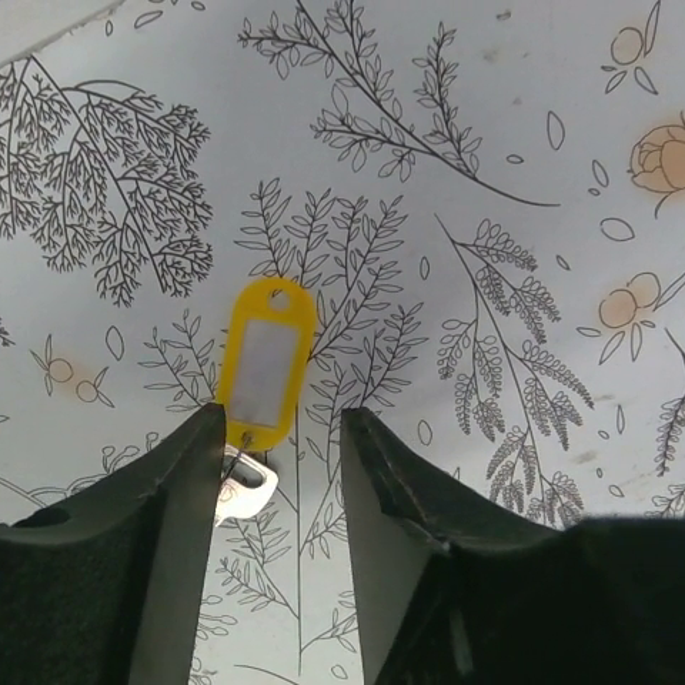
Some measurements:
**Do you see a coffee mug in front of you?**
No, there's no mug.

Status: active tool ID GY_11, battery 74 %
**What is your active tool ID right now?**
It's GY_11.

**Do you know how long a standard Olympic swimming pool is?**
An Olympic swimming pool is 50 metres long.

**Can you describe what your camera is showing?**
A yellow plastic tag attached to a small pale key lies near my dark gripper fingers, on a white surface printed with leafy branches and orange flowers.

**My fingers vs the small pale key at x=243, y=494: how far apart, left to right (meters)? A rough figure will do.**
left by 0.01 m

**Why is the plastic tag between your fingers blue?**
It's not blue, it's yellow.

